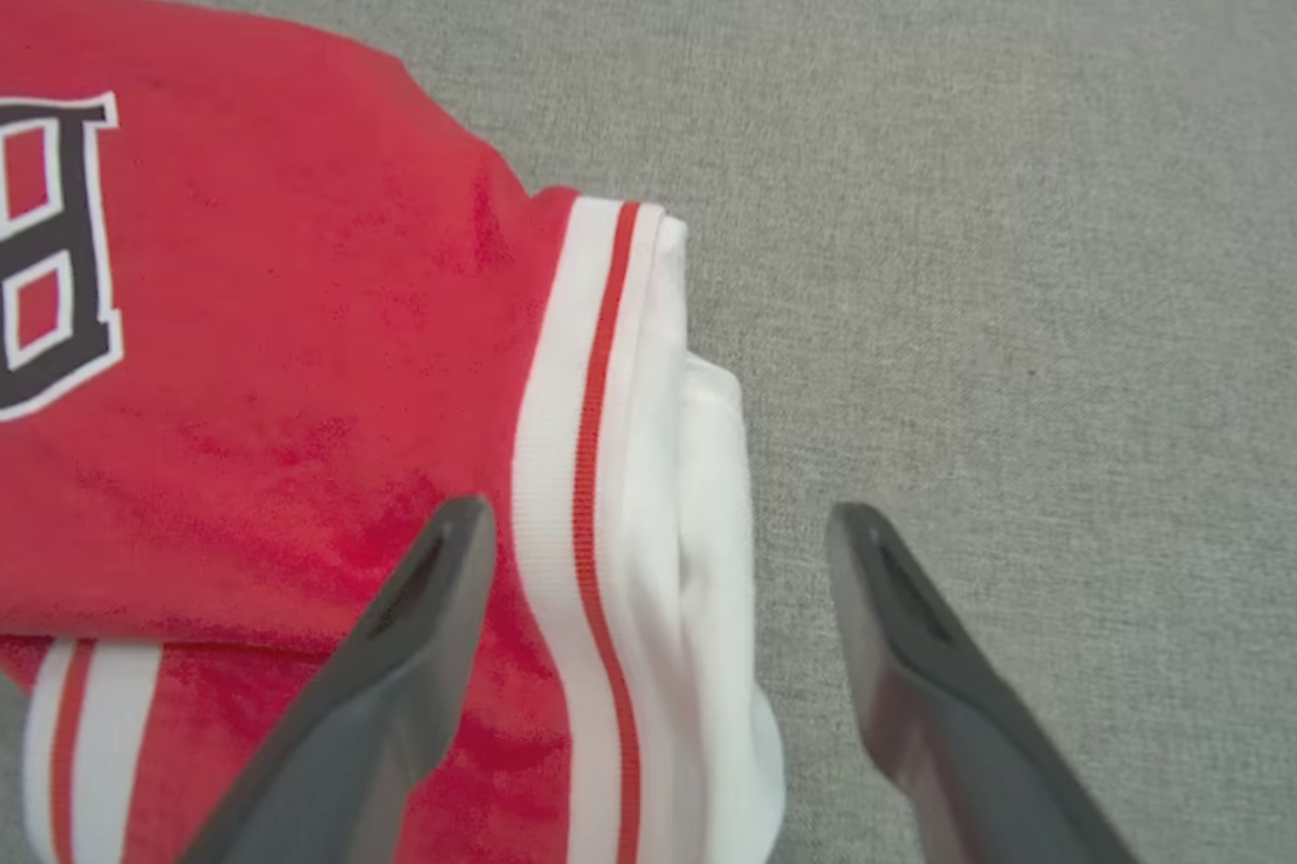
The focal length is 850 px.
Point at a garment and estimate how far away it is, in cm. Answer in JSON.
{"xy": [127, 381], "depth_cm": 14.2}
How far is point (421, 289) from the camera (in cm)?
15.9
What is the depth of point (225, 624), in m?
0.130
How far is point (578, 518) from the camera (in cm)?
13.7
